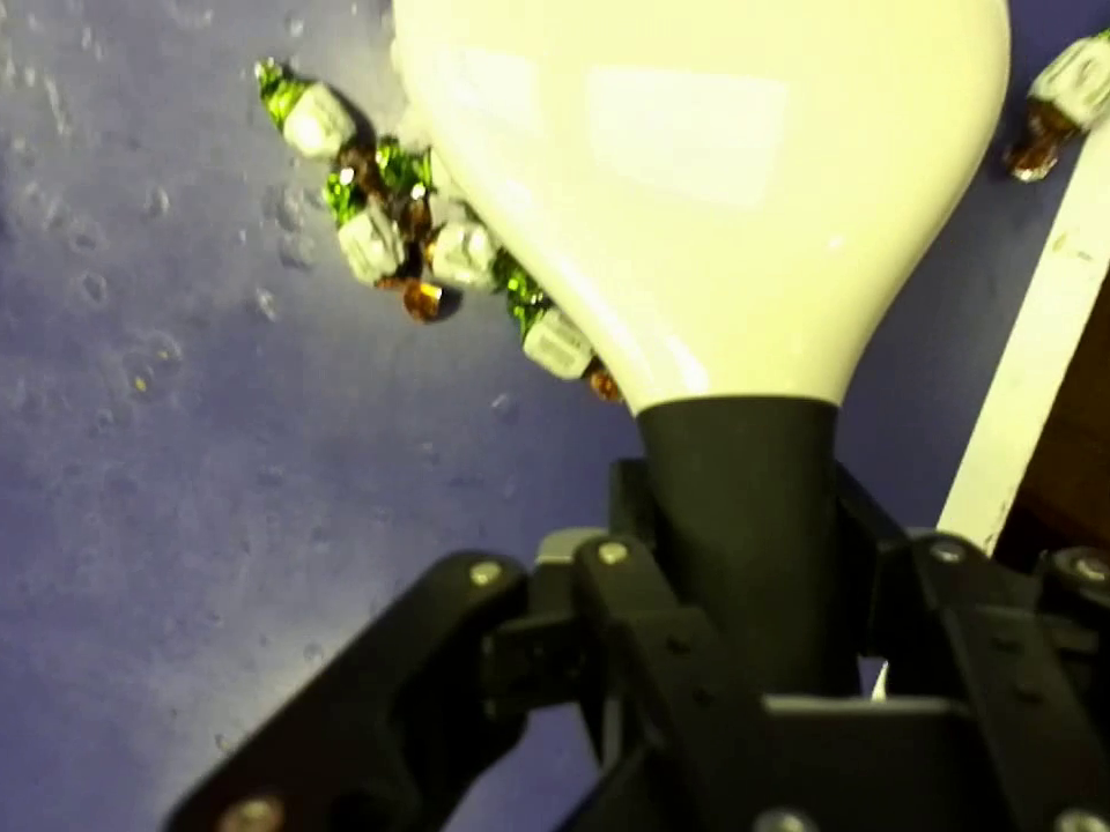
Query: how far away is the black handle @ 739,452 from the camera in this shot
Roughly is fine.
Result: Approximately 14 centimetres
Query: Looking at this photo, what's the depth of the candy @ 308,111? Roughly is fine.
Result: Approximately 28 centimetres
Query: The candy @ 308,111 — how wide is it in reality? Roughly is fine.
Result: Approximately 2 centimetres
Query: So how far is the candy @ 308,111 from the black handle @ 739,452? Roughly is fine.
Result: Approximately 21 centimetres
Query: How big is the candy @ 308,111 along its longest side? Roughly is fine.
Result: Approximately 4 centimetres
